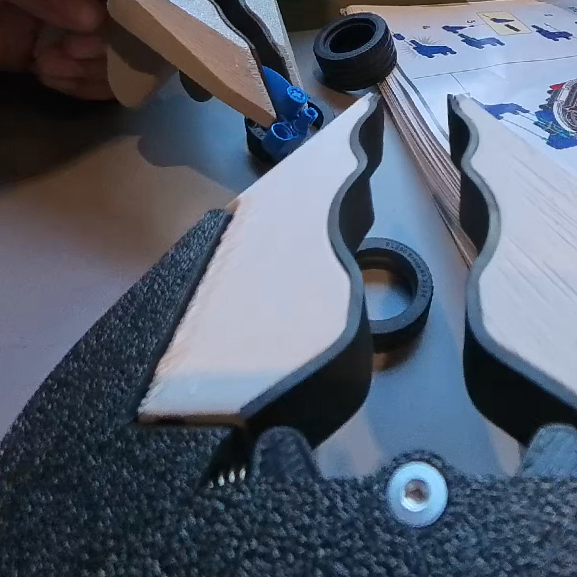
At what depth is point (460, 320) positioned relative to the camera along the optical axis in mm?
203

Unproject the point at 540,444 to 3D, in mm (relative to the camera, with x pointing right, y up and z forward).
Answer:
(29, -17, 60)

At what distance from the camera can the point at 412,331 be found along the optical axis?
0.644ft

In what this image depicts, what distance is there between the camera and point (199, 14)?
0.168 m

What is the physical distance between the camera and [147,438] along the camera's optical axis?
0.072 meters

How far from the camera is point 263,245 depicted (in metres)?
0.091

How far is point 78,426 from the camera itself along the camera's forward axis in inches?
2.94

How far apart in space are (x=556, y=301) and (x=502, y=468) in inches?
4.74

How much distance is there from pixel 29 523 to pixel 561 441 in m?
0.055

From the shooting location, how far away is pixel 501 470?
175mm

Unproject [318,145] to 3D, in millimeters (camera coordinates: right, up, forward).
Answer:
(7, 30, 111)

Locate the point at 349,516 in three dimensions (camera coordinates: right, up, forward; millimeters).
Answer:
(7, -21, 57)

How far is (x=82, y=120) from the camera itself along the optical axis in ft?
0.919

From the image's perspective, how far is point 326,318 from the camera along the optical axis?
0.078 m
